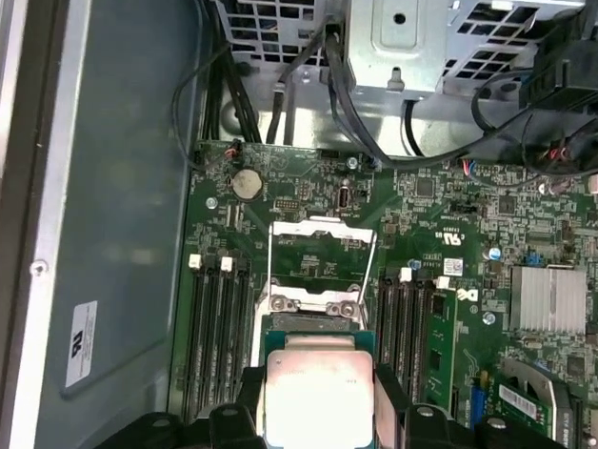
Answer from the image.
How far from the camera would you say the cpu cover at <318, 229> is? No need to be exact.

Somewhere near 0.22 metres.

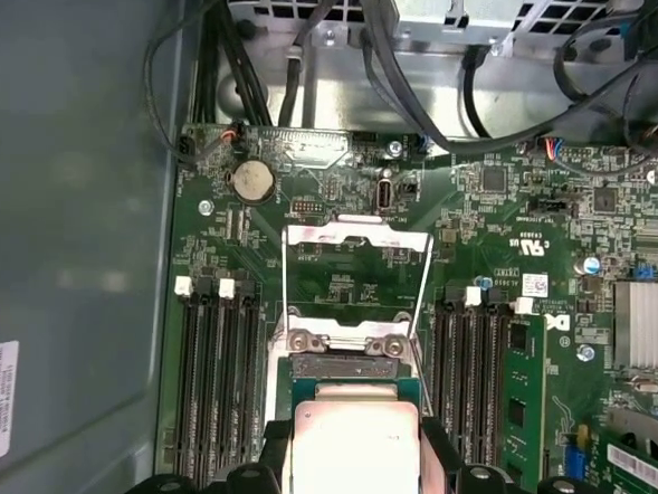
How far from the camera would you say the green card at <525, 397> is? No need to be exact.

Somewhere near 0.20 metres.

